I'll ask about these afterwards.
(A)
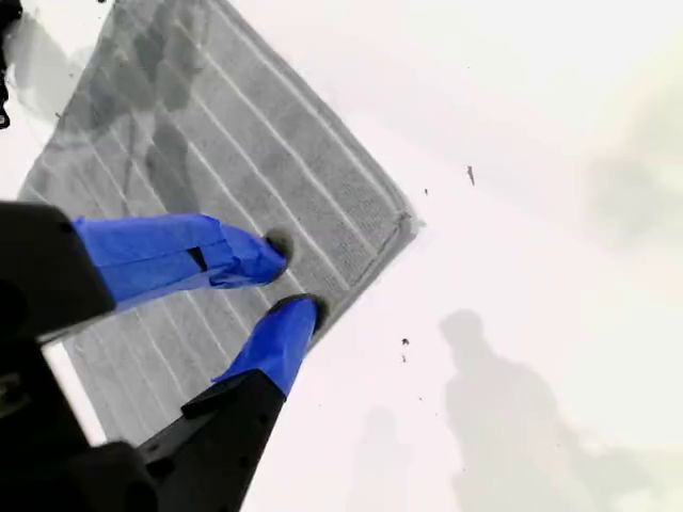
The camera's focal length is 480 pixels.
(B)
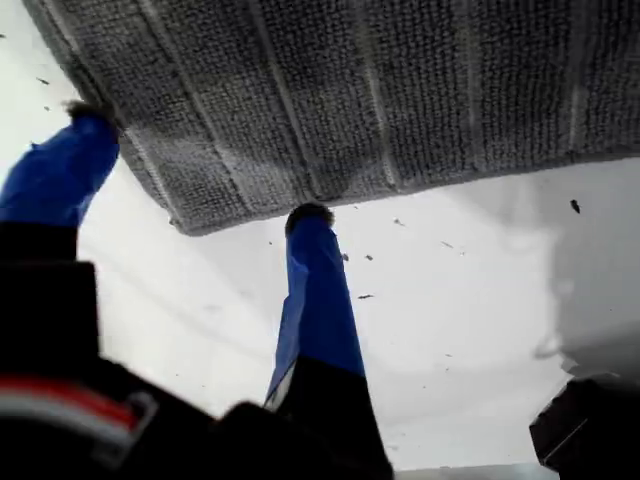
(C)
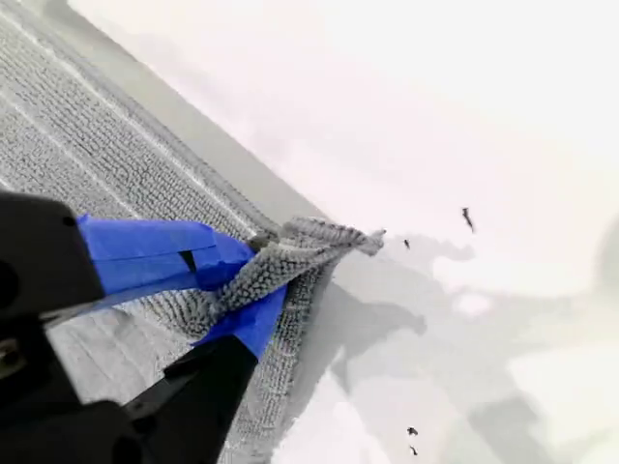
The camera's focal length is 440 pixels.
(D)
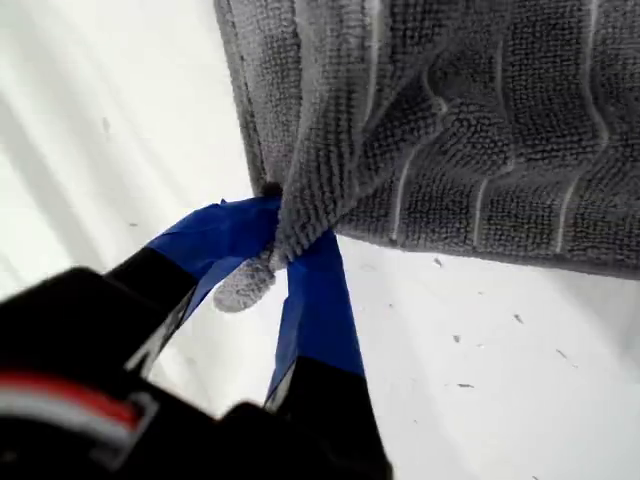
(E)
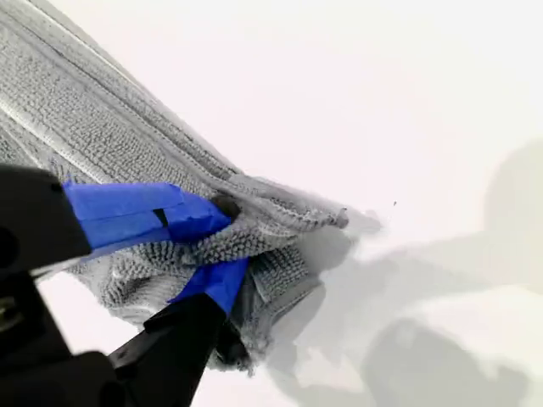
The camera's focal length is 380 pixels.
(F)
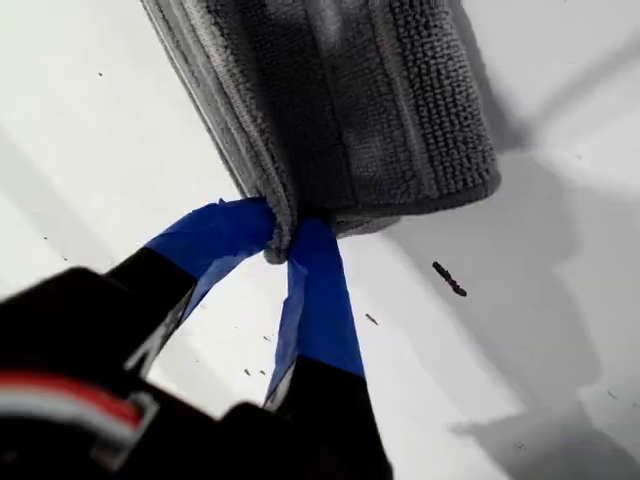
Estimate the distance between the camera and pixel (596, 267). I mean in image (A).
about 0.181 m

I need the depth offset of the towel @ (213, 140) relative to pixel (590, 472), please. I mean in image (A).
about 0.087 m

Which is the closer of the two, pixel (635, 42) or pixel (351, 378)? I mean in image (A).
pixel (635, 42)

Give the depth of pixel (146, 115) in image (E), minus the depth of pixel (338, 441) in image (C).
-0.037 m

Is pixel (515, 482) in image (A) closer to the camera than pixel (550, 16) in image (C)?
no

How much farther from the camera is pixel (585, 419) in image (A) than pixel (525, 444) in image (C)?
0.035 m

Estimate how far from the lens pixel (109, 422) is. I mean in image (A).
about 0.354 m

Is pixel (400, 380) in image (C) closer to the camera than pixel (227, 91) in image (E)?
no

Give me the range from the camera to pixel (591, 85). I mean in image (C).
about 0.105 m

